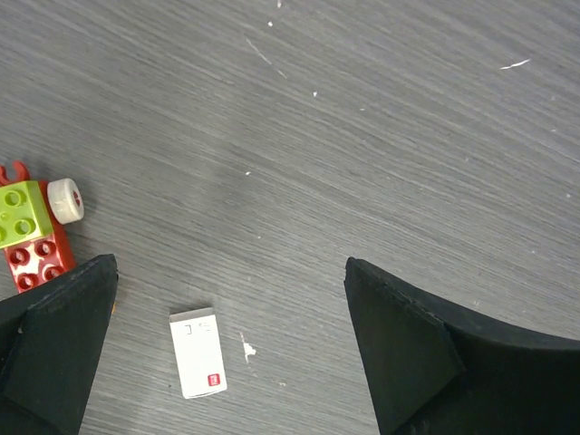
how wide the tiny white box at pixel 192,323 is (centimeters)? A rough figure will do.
3 cm
